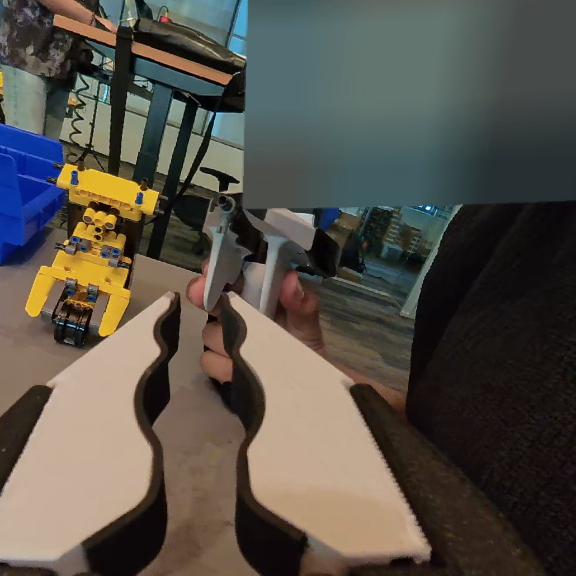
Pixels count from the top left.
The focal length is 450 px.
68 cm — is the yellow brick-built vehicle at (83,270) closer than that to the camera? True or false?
True.
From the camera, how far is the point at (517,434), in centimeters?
22.6
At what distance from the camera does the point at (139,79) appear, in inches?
86.4
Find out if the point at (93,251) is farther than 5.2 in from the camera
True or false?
True.
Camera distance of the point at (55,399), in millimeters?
81
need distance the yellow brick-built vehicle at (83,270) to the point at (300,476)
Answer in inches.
12.0
